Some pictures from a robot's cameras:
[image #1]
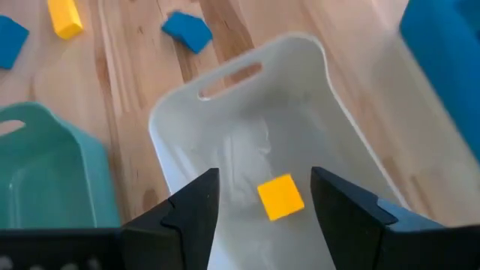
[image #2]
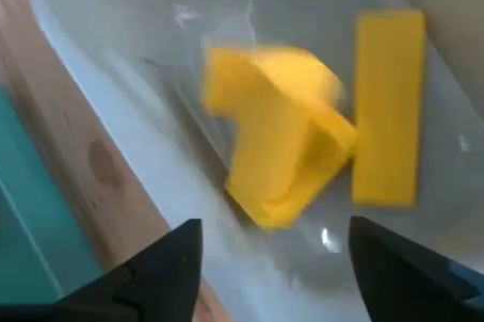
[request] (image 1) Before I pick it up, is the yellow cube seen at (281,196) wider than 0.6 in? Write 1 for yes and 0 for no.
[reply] 1
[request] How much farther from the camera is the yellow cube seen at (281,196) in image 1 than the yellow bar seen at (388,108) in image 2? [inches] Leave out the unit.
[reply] 1.6
